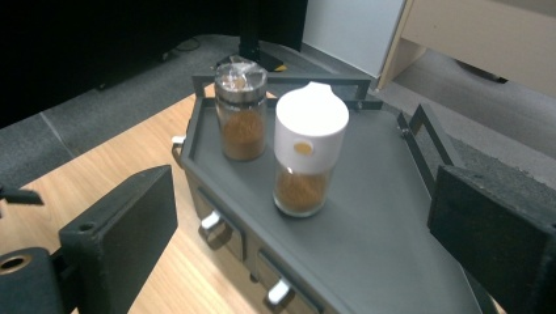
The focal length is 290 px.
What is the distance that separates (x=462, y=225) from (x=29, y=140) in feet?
6.549

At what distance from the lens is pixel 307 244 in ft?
1.072

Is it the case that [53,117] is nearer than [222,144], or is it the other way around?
[222,144]

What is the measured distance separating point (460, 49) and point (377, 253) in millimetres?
1379

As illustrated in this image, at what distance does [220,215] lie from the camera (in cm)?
33.9

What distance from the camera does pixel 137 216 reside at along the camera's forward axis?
72 mm

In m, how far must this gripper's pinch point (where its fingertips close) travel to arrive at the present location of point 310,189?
0.199

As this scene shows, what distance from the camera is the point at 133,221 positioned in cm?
7.1

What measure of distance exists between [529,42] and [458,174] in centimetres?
150.7

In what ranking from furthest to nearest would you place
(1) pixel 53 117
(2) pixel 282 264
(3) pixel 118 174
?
(1) pixel 53 117
(3) pixel 118 174
(2) pixel 282 264

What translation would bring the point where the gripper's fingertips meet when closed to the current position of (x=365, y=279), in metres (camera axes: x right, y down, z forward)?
(0.085, 0.126, 0.194)

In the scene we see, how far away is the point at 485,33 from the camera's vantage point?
1213 mm

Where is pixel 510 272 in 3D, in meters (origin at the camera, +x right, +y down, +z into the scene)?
(0.056, 0.028, 0.068)

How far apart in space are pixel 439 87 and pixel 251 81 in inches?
75.75

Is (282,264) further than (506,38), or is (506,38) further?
(506,38)

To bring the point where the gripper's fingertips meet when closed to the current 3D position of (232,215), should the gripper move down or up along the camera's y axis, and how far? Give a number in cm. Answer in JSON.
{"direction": "down", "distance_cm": 6.0}

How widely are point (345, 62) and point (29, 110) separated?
1.821 meters

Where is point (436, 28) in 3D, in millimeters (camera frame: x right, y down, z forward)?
(741, -605, 1325)

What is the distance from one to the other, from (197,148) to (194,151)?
0.012 m

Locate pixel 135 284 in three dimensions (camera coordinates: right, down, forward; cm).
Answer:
(-3.6, 3.2, 7.2)

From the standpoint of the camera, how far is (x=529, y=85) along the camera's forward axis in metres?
1.244

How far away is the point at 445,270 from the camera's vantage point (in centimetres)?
31.5

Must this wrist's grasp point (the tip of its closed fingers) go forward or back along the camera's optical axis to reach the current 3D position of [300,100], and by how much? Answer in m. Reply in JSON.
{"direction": "forward", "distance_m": 0.168}

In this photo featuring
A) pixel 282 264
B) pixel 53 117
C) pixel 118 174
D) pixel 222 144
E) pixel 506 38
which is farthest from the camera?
pixel 53 117

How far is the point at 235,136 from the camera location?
1.209 ft

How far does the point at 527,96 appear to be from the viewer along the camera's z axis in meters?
1.826
